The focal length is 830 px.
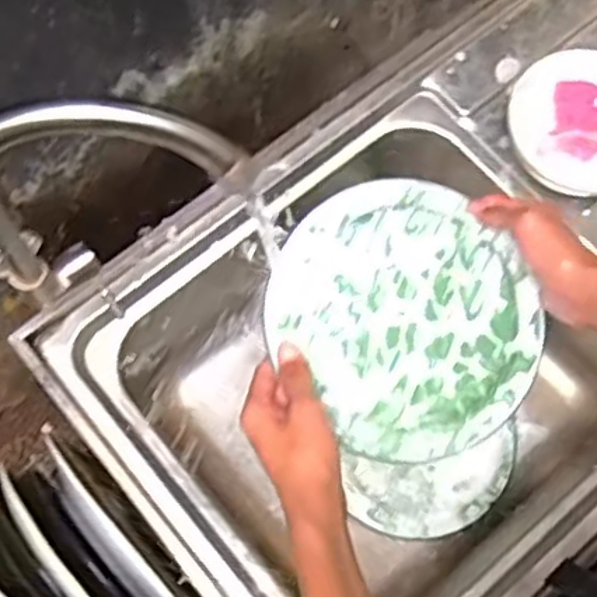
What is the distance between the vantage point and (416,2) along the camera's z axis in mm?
877

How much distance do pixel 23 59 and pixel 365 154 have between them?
370 mm

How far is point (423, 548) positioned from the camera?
2.756 feet

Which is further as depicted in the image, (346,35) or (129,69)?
(346,35)

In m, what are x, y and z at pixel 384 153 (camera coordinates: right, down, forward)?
(0.088, -0.148, 0.847)

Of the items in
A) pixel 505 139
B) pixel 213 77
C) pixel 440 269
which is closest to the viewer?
pixel 440 269

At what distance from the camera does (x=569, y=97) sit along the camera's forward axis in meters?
0.804

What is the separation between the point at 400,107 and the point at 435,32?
8.1 centimetres

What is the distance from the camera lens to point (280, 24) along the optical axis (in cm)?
75.5

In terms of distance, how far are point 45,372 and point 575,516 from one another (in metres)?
0.471

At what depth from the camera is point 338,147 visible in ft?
2.711

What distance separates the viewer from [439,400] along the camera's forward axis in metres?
0.596

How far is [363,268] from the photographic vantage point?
611mm

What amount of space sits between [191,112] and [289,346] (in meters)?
0.289

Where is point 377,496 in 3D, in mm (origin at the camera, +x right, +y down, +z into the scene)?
(83, 207, 859)

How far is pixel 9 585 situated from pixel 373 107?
546 millimetres

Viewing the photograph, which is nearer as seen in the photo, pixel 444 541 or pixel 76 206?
pixel 76 206

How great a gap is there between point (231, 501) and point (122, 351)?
0.681 ft

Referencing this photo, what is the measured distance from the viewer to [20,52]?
0.574 m

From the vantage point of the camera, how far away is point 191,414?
2.894 feet

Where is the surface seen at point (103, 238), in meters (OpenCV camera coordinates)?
(-0.186, -0.057, 0.789)

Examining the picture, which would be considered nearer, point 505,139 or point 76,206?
point 76,206

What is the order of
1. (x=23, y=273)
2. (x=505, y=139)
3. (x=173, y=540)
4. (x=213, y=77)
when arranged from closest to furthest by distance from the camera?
(x=23, y=273) < (x=173, y=540) < (x=213, y=77) < (x=505, y=139)
